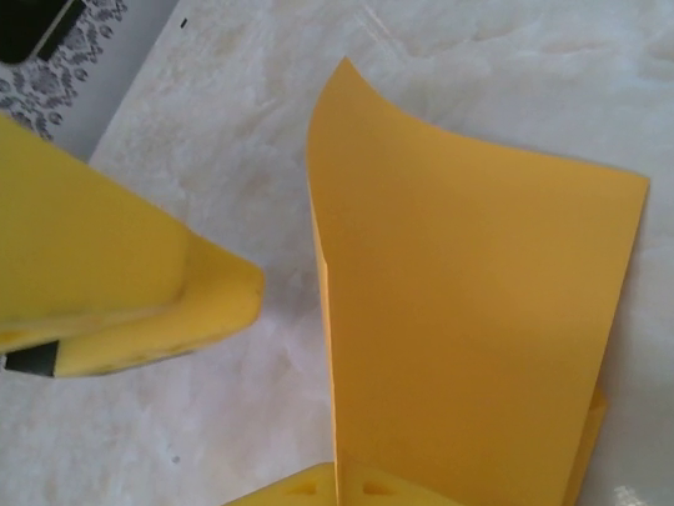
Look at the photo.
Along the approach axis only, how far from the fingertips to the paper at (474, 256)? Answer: 0.075 meters
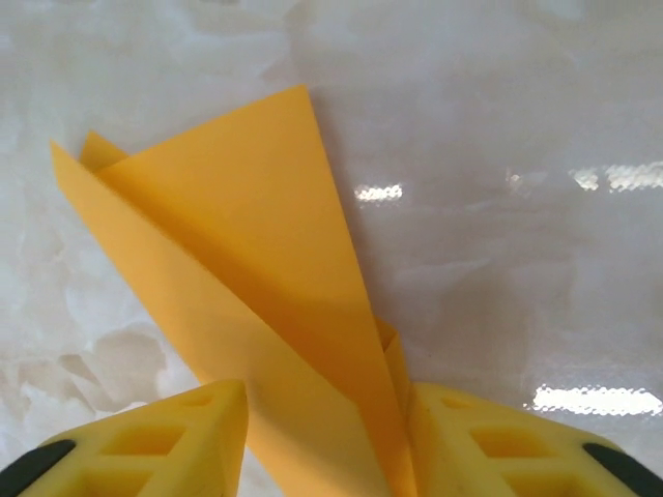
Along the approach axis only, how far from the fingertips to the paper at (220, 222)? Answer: 0.019 meters
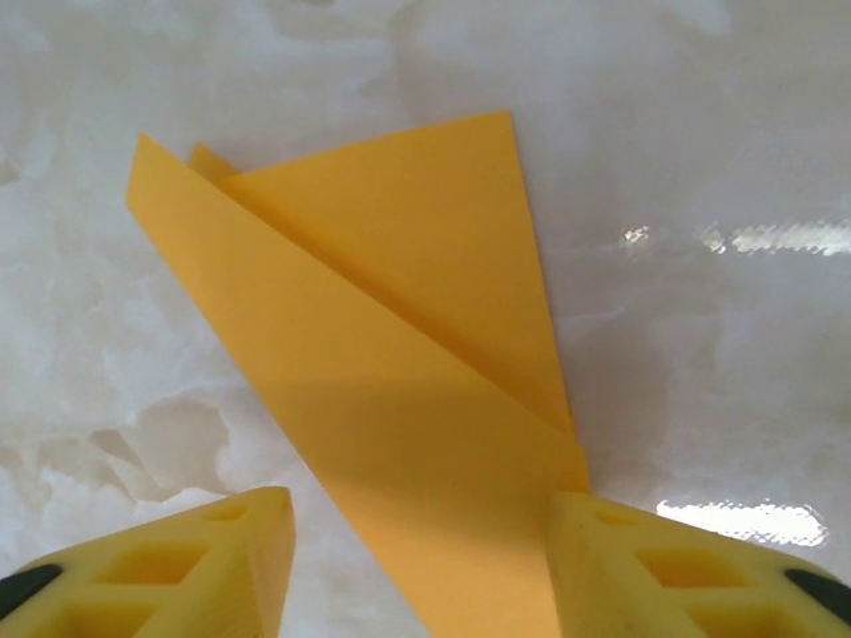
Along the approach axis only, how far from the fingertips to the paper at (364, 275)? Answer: 0.027 meters
